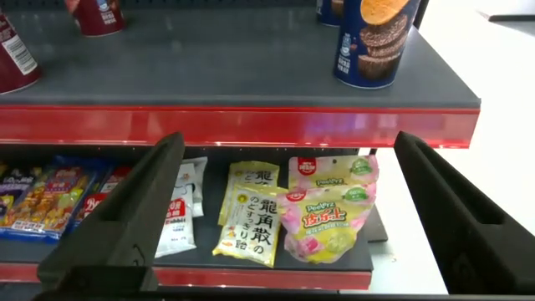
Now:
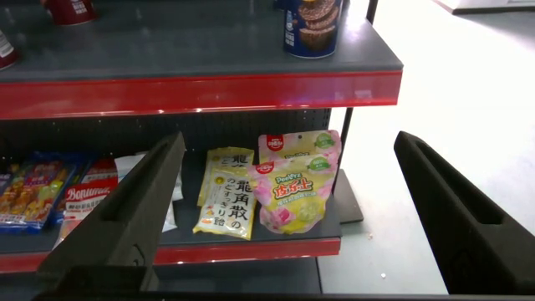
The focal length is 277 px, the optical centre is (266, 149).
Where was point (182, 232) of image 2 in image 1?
[201, 253]
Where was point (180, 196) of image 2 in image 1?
[200, 213]
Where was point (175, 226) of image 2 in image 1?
[194, 246]
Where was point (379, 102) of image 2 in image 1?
[447, 144]
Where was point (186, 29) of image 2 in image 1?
[221, 45]
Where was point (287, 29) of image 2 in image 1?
[341, 54]
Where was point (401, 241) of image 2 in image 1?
[428, 266]
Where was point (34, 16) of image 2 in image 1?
[63, 24]
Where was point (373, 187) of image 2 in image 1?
[398, 205]
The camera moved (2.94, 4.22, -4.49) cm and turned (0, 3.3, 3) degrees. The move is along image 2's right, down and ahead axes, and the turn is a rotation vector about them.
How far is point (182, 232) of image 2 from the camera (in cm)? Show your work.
Match in image 1: (201, 253)
Lens distortion: small
Without the rotation = (201, 253) rotated by (0, -3.3, -3) degrees = (190, 258)
Disparity in y = 258 - 232 = 26 px
Pixels from centre = 258 - 149 = 109 px
Depth = (focal length * move down - pixels from centre * move ahead) / disparity = (277 * 4.22 - 109 * (-4.49)) / 26 = (1168.94 - (-489.41)) / 26 = 1658.35 / 26 = 63.8 cm
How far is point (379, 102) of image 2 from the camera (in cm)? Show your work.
Match in image 1: (447, 144)
Lens distortion: small
Without the rotation = (447, 144) rotated by (0, -3.3, -3) degrees = (425, 135)
Disparity in x = 425 - 379 = 46 px
Pixels from centre = 425 - 266 = 159 px
Depth = (focal length * move right - pixels from centre * move ahead) / disparity = (277 * 2.94 - 159 * (-4.49)) / 46 = (814.38 - (-713.91)) / 46 = 1528.29 / 46 = 33.2 cm
